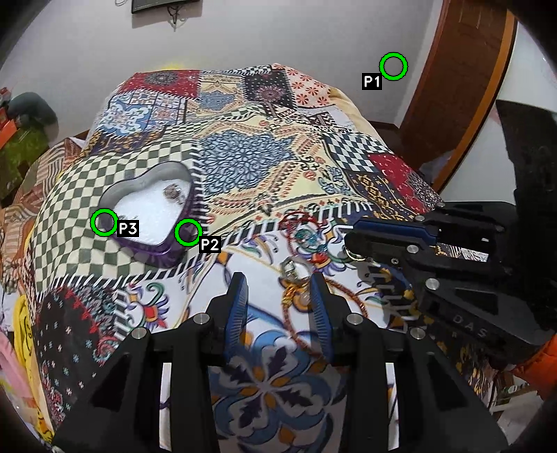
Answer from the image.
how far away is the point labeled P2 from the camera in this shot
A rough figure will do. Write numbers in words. seventeen centimetres
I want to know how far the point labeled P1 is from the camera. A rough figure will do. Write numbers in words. one hundred twenty-eight centimetres
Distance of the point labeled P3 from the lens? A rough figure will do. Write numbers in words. fourteen centimetres
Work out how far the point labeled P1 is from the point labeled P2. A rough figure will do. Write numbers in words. two hundred seven centimetres
